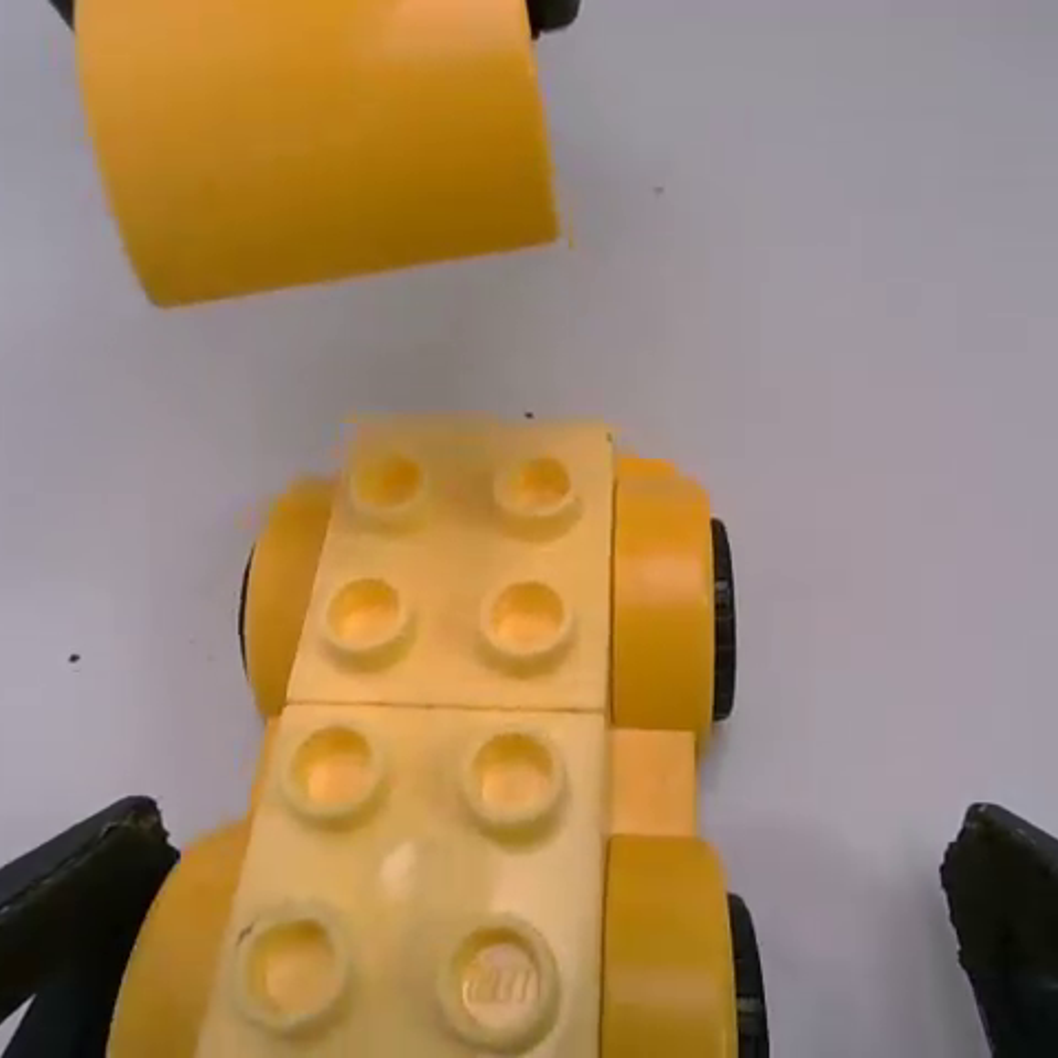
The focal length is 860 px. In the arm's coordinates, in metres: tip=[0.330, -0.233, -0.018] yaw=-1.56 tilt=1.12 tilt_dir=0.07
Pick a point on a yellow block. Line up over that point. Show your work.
Yellow block: at (285, 142)
Spot straight below the gripper: (556, 849)
Error right in the image ≈ -0.012 m
Error up in the image ≈ 0.031 m
Image right, in the arm's axes = (cos(yaw), sin(yaw)) = (cos(-1.56), sin(-1.56)) = (0.011, -1.000)
Image up, in the arm's axes = (-sin(yaw), cos(yaw)) = (1.000, 0.011)
Move = error right · image right + error up · image up = -0.012 · (0.011, -1.000) + 0.031 · (1.000, 0.011) = (0.031, 0.012) m
New position = tip + move = (0.330, -0.233) + (0.031, 0.012) = (0.361, -0.221) m
Length of the move = √(0.031² + 0.012²) = 0.033 m
Lined up before moving (within 0.02 m)? 0.033 ≥ 0.02, so no
